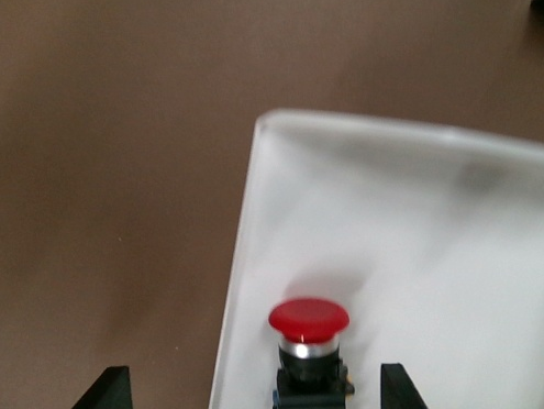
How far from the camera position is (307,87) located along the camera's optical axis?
1.161ft

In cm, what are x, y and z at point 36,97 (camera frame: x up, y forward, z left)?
(8.7, 35.2, 19.1)

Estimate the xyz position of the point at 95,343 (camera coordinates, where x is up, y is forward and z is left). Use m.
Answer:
(-0.123, 0.376, 0.157)

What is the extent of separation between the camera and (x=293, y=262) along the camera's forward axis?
224 millimetres

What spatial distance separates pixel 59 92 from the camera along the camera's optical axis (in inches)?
13.84

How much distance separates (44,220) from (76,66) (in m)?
0.130

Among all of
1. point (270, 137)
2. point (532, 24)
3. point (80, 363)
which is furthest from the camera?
point (80, 363)

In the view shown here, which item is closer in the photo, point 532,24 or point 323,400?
point 323,400

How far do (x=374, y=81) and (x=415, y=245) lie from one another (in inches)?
6.98

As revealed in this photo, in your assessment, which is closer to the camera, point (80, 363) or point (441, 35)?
point (441, 35)

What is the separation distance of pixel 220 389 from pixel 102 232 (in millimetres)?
191

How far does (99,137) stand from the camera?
1.168ft

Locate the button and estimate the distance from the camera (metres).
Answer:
(309, 382), 0.214 metres

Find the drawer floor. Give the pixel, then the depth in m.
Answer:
(446, 250), 0.229 m

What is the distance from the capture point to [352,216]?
221 mm

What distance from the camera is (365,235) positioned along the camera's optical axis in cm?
22.4

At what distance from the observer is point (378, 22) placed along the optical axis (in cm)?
34.8

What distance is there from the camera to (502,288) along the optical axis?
0.236 metres

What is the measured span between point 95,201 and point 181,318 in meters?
0.125
